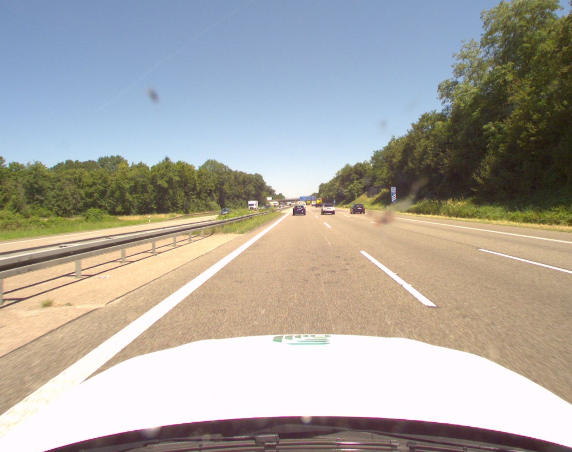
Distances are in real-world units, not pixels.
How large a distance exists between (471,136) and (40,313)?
4041cm

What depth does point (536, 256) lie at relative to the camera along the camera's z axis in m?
9.30

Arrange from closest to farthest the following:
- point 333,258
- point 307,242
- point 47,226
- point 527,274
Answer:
point 527,274, point 333,258, point 307,242, point 47,226

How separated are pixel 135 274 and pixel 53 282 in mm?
1540

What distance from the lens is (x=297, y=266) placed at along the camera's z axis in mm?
8864

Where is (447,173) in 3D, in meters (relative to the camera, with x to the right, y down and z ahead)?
(18.80, -6.00, 40.30)

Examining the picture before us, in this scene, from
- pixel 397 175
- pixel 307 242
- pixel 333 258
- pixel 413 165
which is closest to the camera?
pixel 333 258

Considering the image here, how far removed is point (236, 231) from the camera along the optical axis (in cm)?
1963

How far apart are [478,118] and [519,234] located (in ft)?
76.0

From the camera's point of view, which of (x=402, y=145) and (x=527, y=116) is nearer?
(x=527, y=116)

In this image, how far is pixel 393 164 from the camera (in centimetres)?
7465

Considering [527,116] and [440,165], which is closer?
[527,116]

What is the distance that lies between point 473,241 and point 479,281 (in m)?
7.39

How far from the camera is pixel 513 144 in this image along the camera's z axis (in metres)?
29.7

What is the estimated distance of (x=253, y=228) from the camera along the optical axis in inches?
913

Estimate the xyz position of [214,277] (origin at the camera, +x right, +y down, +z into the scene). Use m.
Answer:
(-1.48, 1.05, 7.62)

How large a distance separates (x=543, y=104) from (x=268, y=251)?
2770cm

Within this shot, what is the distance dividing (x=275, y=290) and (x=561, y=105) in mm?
26276

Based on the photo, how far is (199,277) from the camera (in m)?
7.73

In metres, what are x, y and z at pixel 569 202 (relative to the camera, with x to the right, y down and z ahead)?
(17.20, -1.41, 20.88)

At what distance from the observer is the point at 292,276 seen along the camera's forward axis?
7.53 m

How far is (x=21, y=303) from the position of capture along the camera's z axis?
6024mm

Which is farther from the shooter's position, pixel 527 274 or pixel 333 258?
pixel 333 258
